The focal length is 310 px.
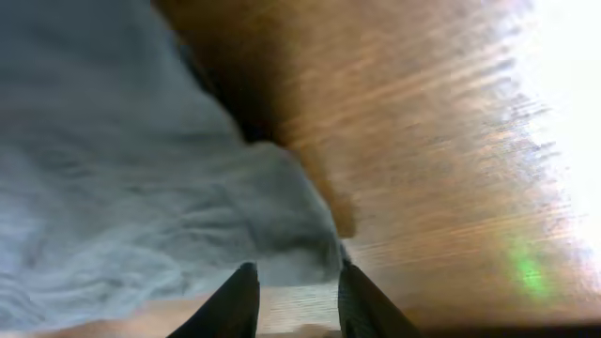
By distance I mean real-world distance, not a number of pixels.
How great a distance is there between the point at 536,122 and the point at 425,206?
3.6 cm

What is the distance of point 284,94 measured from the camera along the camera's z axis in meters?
0.076

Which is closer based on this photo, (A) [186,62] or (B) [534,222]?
(A) [186,62]

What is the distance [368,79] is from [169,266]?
0.330 feet

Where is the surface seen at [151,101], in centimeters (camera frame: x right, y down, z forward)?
(-3.6, -1.6, 7.6)

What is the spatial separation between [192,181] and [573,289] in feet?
0.442

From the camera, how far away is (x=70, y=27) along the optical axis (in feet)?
0.214

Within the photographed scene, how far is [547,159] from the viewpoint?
7.5 centimetres

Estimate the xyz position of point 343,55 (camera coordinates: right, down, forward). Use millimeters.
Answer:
(10, -25, 68)

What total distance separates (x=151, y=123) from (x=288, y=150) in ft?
0.122

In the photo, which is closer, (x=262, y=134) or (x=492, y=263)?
(x=262, y=134)

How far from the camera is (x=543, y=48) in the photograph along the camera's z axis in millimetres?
60

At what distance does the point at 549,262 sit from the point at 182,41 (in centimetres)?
12.8

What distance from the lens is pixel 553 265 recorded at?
0.328ft

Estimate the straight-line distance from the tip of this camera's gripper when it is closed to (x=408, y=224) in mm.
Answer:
40

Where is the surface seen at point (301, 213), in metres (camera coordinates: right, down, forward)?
(0.001, 0.014, 0.097)

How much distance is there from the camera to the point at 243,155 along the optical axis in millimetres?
83

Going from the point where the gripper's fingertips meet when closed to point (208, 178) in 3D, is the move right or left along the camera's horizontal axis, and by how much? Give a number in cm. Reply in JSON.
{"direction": "left", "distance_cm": 2.6}

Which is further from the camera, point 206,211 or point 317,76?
point 206,211

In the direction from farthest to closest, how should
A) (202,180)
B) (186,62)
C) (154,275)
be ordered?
(154,275) > (202,180) > (186,62)

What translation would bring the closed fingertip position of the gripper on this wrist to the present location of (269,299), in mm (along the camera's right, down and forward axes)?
(-14, 31, 57)

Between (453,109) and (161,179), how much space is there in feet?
0.267

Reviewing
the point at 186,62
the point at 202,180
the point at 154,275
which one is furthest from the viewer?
the point at 154,275

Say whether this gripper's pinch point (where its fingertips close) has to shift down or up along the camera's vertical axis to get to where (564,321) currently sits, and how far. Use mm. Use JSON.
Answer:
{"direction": "down", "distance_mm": 26}

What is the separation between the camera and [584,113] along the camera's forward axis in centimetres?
6.6

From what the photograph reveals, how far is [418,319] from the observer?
0.458 ft

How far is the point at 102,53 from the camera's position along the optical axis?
69 millimetres
